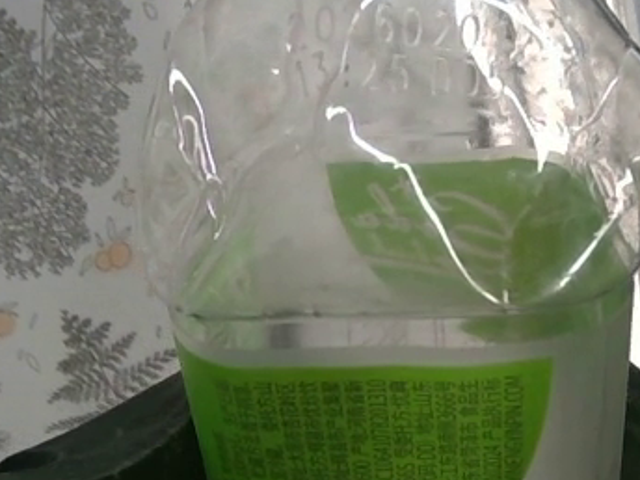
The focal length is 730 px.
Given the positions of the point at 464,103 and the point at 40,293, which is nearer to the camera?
the point at 464,103

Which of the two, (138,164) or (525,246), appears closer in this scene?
(525,246)

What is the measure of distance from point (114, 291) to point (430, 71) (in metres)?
0.281

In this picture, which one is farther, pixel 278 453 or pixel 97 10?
pixel 97 10

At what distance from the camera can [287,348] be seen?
2.84 inches

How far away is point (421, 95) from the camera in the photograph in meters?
0.072

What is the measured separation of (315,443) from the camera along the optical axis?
7.5 cm

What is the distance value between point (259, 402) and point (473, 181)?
3.1 cm

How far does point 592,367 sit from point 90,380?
292mm

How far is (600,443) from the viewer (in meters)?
0.077

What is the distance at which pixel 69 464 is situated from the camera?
7.8 cm

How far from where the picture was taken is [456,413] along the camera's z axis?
7.1 centimetres

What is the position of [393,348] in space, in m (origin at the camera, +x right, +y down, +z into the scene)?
(0.007, 0.010, 0.070)

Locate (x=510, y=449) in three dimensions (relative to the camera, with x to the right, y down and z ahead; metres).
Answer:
(0.019, 0.021, 0.072)

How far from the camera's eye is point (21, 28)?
0.339 meters

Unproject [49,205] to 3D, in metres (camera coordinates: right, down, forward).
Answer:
(-0.117, -0.015, 0.336)

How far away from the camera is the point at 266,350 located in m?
0.073

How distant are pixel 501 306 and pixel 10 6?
0.330 meters

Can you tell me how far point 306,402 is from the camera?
73mm
